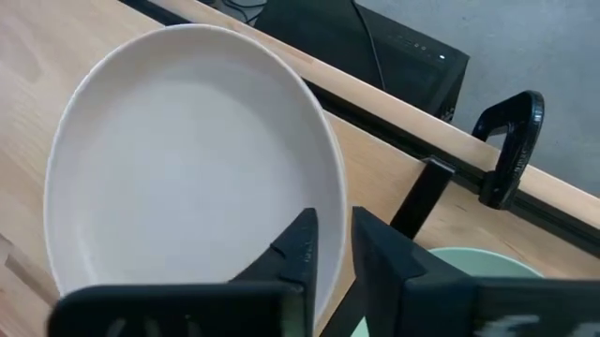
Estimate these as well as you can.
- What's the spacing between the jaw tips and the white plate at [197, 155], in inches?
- 4.0 in
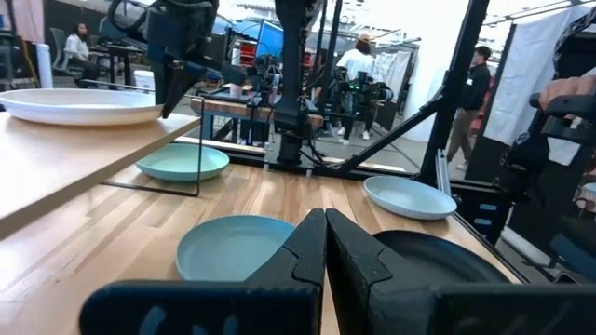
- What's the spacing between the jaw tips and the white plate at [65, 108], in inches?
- 13.6 in
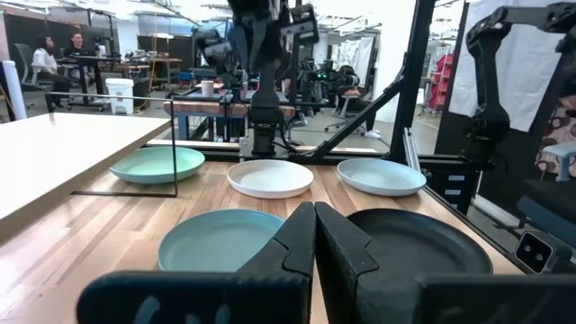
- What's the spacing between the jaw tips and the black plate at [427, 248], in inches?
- 15.2 in
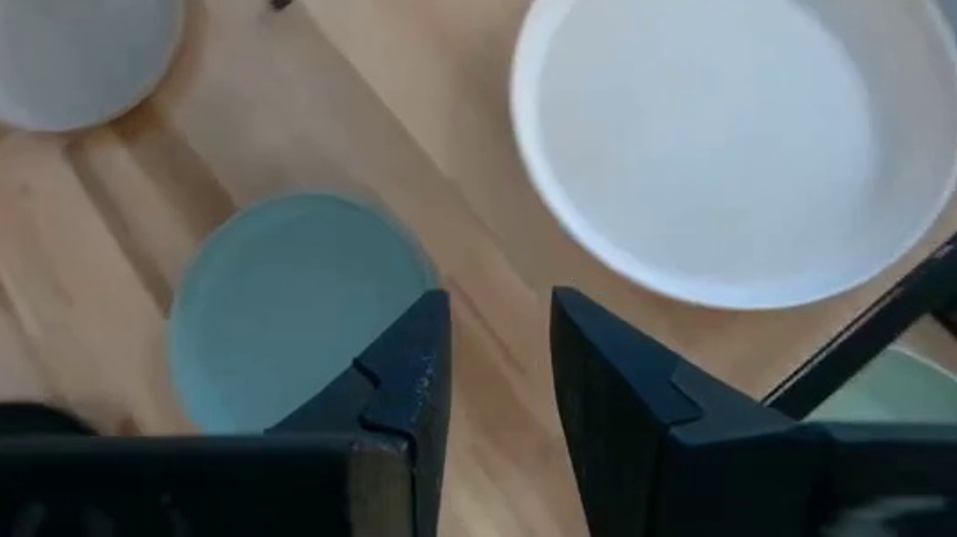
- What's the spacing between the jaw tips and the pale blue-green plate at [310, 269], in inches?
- 13.0 in
